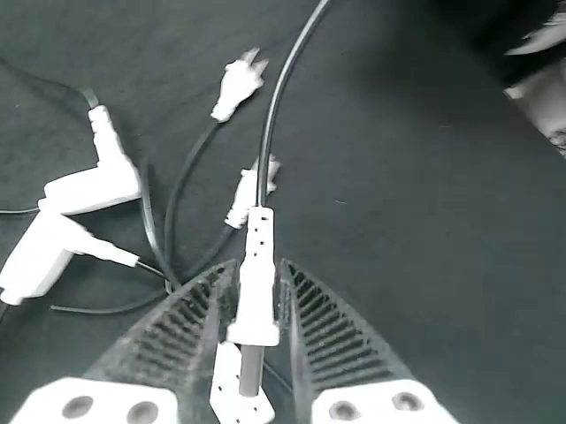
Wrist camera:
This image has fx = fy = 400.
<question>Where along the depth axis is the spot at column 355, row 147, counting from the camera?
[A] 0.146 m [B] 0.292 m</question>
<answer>B</answer>
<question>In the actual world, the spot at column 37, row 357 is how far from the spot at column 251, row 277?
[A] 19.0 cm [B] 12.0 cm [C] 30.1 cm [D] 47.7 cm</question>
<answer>A</answer>
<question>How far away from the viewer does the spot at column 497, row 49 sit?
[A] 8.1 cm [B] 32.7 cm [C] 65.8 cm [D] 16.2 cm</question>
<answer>B</answer>
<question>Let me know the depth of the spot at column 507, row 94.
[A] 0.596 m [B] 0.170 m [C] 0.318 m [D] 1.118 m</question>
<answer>C</answer>
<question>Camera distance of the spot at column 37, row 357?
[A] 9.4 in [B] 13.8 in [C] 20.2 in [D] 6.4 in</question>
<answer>A</answer>
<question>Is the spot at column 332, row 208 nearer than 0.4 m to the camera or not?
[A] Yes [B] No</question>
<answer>A</answer>
